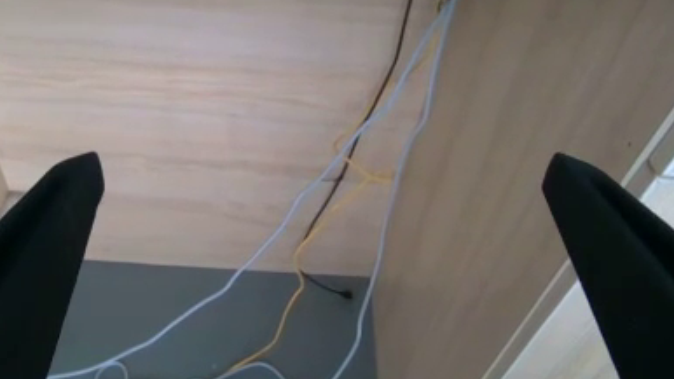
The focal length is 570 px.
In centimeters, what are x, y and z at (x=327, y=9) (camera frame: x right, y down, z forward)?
(-1.4, -25.5, 83.6)

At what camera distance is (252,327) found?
1169 mm

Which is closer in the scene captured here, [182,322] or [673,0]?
[673,0]

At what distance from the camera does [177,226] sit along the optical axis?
1156mm

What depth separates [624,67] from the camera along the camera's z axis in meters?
0.44

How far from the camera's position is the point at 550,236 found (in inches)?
20.83

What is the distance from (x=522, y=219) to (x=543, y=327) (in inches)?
4.24

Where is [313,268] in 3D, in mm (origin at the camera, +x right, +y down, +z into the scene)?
(-50, 170, 1252)

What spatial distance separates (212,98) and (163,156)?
161 millimetres

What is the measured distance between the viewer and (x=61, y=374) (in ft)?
3.53

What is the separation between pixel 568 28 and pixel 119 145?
2.475 ft

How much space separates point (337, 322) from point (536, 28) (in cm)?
76.9

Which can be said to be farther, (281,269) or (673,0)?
(281,269)

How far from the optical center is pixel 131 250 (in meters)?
1.21

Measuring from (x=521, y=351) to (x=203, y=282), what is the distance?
2.647 feet

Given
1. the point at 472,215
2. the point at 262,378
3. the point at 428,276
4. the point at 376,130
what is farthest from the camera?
the point at 262,378

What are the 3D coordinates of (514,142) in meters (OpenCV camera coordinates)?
(0.180, -0.047, 0.614)

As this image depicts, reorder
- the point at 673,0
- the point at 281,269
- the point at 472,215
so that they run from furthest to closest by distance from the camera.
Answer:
the point at 281,269 → the point at 472,215 → the point at 673,0

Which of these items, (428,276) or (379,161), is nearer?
(428,276)

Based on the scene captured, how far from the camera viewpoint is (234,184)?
1076mm

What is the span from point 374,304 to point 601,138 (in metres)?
0.83

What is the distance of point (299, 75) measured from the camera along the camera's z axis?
0.91 m

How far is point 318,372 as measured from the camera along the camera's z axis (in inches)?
44.31
